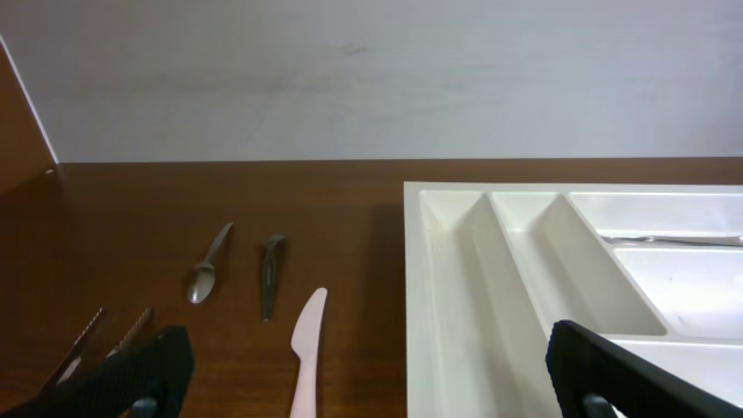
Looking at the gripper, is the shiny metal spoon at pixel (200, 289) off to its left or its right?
Going by the photo, left.
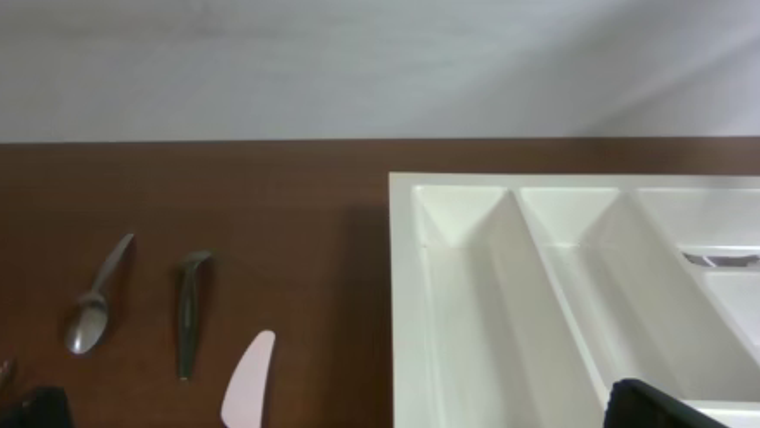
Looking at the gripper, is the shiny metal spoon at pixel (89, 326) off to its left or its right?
Going by the photo, left.
